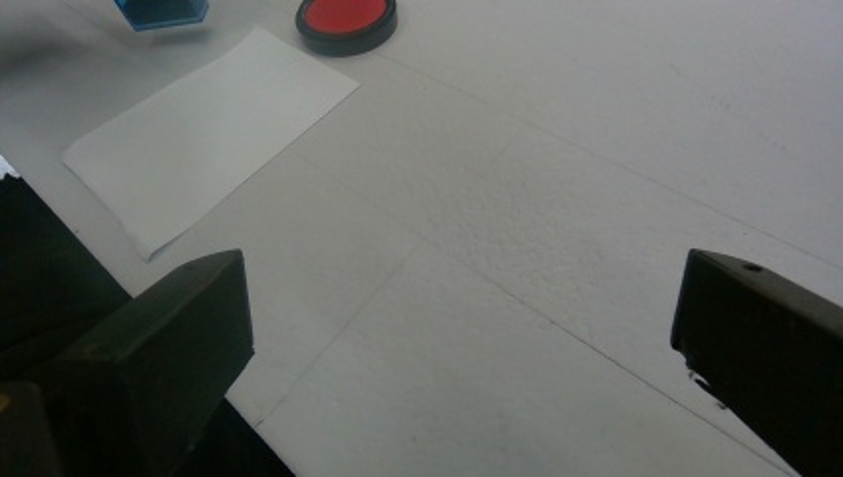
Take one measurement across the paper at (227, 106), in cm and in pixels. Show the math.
Real size: about 15.0 cm
Edges: (107, 205), (296, 50)
Size in pixels = sqrt((296 - 107)^2 + (205 - 50)^2) = 244 px
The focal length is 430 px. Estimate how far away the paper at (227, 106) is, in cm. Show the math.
Distance = focal length * real size / size in pixels = 430 * 15.0 / 244 = 26.4 cm
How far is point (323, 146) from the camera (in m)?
0.243
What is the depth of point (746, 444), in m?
0.152
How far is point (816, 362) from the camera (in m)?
0.062
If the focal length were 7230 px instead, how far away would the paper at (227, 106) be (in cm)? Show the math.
Distance = focal length * real size / size in pixels = 7230 * 15.0 / 244 = 444.5 cm
